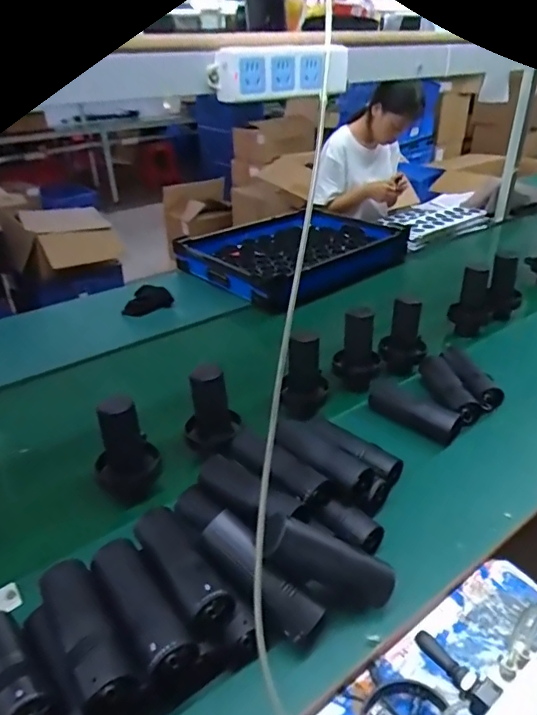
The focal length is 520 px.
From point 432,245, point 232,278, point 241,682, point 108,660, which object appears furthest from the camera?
point 432,245

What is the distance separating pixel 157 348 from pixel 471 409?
735 millimetres

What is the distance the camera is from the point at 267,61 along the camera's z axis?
568 millimetres

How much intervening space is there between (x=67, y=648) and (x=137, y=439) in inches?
14.30

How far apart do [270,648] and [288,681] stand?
38 mm

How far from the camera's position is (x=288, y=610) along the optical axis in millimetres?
584

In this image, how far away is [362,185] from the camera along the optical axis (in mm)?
2012

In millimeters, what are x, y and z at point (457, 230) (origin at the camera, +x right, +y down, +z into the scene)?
(698, -468, 1908)

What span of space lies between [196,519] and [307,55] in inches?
24.63

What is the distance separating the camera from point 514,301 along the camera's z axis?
1288mm

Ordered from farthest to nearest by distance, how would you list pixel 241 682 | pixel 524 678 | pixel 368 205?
pixel 368 205, pixel 241 682, pixel 524 678

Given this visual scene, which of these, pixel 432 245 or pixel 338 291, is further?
pixel 432 245

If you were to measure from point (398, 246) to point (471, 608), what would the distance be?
128.1cm

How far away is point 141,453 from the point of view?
2.725ft

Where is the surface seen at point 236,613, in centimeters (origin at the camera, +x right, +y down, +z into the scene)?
(-3.5, 28.2, 56.8)

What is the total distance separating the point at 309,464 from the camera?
2.327 ft

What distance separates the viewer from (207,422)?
87.9cm

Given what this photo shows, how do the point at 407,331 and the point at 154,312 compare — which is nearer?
the point at 407,331

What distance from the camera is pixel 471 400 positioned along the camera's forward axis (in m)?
0.948

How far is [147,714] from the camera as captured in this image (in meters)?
0.526

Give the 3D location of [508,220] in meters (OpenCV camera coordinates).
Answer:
(1.016, -0.580, 2.179)

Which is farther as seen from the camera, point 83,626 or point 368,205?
point 368,205

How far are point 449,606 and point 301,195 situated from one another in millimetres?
2331
